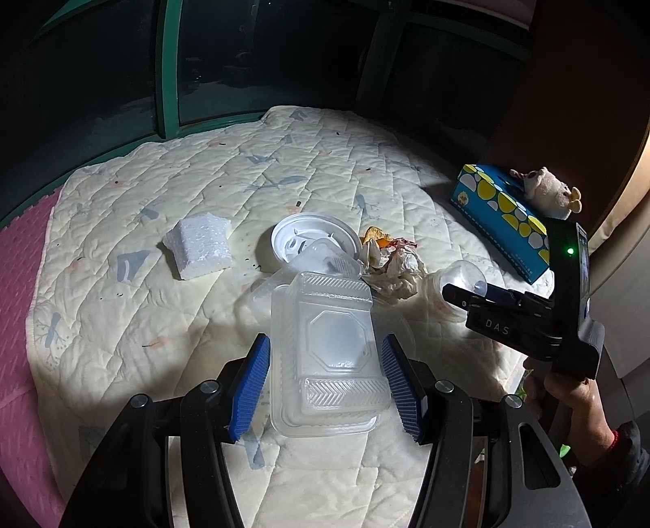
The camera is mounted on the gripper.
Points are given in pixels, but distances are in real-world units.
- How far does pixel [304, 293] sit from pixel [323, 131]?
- About 53.3 cm
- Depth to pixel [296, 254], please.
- About 26.8 cm
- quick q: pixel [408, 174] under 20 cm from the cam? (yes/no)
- No
